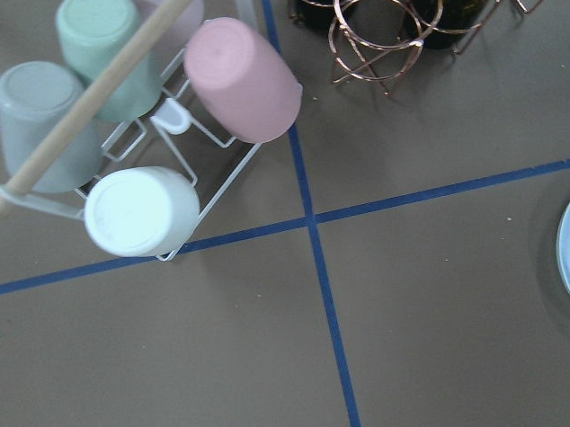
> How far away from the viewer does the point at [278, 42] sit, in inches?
Estimated at 18.0in.
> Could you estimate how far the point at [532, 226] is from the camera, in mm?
Looks like 425mm.
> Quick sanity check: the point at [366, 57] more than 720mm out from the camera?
No.
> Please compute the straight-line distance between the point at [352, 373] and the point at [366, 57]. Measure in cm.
Best guess: 33.0cm.
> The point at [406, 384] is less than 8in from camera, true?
No.
